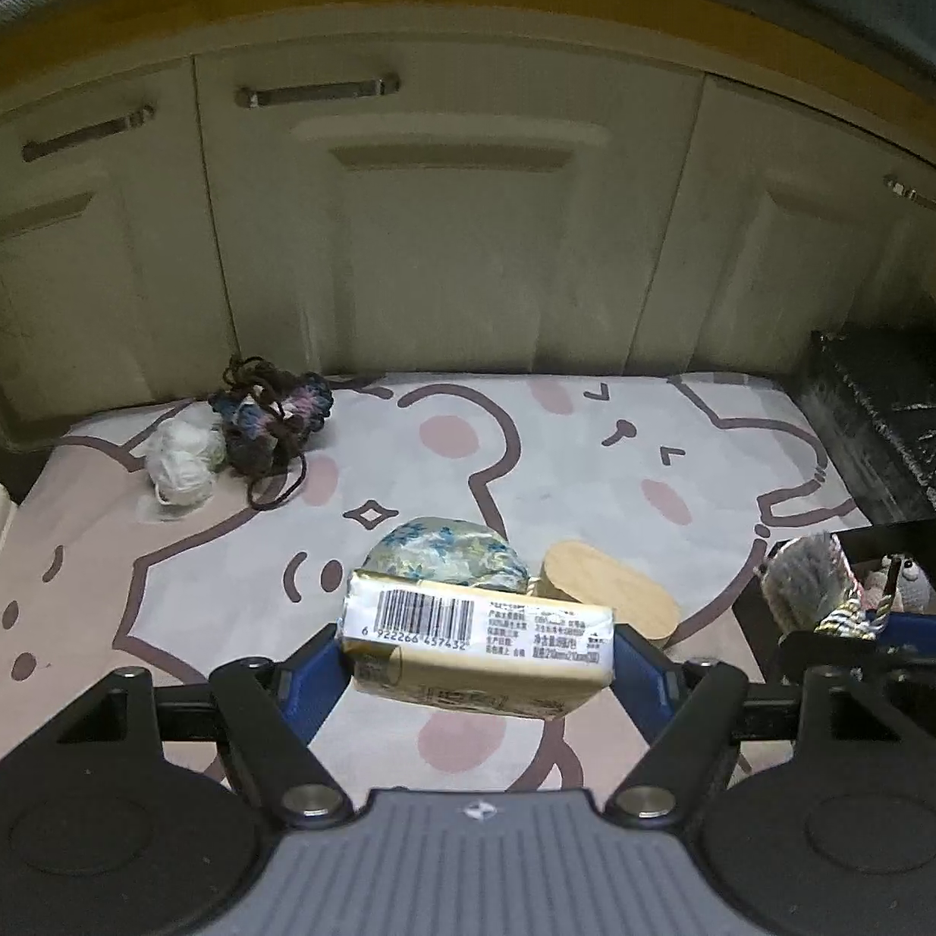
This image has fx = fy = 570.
Would you say the white yarn ball located at (181, 459) or the barcode label located at (473, 648) is farther from the camera?
=> Comparing the white yarn ball located at (181, 459) with the barcode label located at (473, 648), the object at greater depth is the white yarn ball.
closer one? the blue-green brocade pouch located at (447, 557) / the cream cabinet doors located at (450, 239)
=> Of the blue-green brocade pouch located at (447, 557) and the cream cabinet doors located at (450, 239), the one in front from the camera's view is the blue-green brocade pouch.
Estimate the real-world distance between the barcode label located at (473, 648) and the cartoon-printed mat located at (557, 466). A rough figure will do.
=> The cartoon-printed mat located at (557, 466) lies at a distance from the barcode label located at (473, 648) of about 31cm.
How long is the barcode label located at (473, 648) in actual size? A rough figure will do.
=> Measured end to end, the barcode label located at (473, 648) is approximately 7cm.
what is distance of the cartoon-printed mat located at (557, 466) to the camera
A rough figure will do.
=> The cartoon-printed mat located at (557, 466) appears at a camera distance of 43cm.
